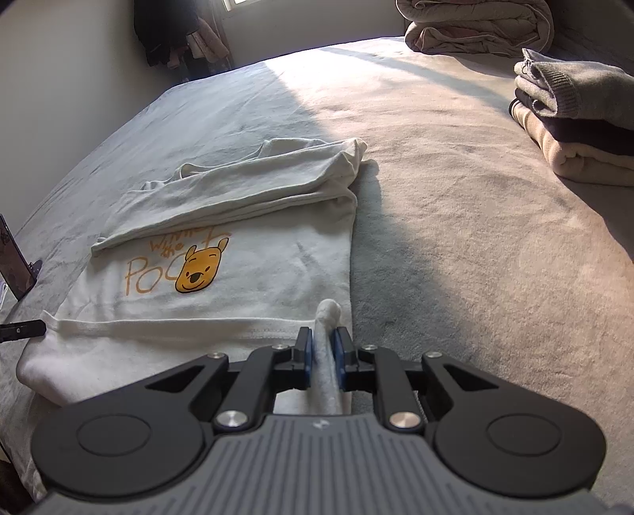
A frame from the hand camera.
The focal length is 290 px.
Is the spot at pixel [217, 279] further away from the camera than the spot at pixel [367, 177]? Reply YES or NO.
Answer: NO.
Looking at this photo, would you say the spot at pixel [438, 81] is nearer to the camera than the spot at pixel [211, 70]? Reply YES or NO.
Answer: YES.
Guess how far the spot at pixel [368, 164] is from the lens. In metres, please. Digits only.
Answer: 0.297
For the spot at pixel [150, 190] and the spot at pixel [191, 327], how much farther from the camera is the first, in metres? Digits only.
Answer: 0.188
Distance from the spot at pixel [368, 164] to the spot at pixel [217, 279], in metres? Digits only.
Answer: 0.191
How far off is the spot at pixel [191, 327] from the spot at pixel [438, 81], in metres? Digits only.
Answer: 0.566
